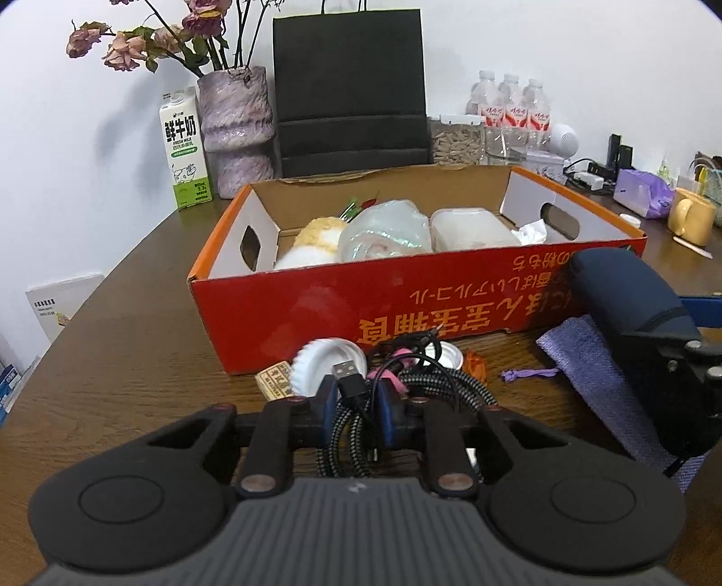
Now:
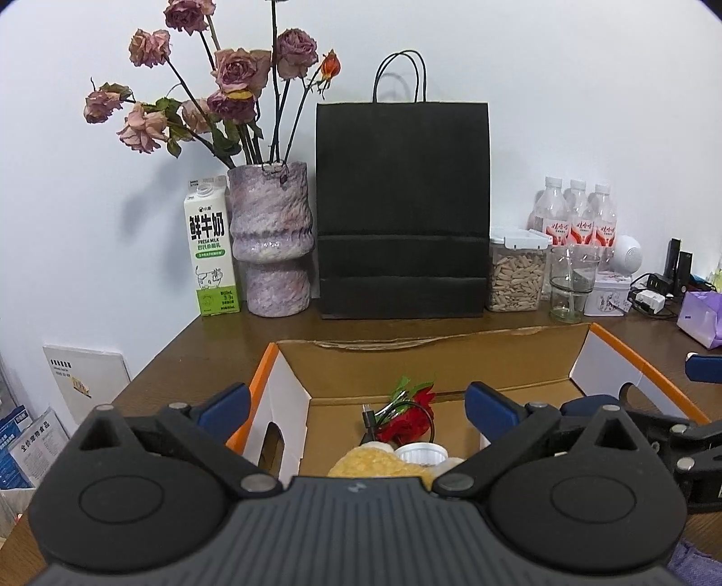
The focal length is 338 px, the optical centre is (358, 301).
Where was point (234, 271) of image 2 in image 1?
[206, 164]
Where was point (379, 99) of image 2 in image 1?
[327, 11]
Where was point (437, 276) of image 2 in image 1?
[383, 148]
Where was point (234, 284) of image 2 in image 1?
[206, 176]
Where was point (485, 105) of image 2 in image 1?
[418, 10]
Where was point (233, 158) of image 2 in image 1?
[202, 68]
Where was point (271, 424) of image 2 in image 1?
[248, 227]
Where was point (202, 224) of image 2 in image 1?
[176, 127]
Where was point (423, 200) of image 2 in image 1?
[367, 87]
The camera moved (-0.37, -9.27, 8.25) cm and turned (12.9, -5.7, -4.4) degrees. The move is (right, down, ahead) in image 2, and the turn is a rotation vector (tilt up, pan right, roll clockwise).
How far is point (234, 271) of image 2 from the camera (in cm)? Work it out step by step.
In image 1: (206, 164)
Lens distortion: too large to triangulate
Estimated depth ≈ 53.1 cm
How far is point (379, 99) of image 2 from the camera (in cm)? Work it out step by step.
In image 1: (327, 11)
Lens distortion: too large to triangulate
Estimated depth ≈ 50.3 cm
